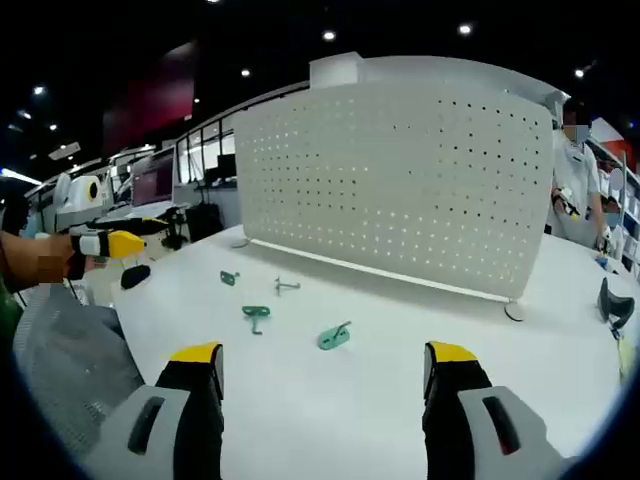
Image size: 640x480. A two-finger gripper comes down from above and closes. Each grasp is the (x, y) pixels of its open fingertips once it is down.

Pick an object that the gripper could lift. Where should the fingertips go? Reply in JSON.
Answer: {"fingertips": [[219, 287], [236, 275]]}

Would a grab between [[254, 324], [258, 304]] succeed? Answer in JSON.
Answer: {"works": true}

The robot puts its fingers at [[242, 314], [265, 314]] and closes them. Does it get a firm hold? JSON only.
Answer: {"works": false, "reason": "finger_hits_object"}

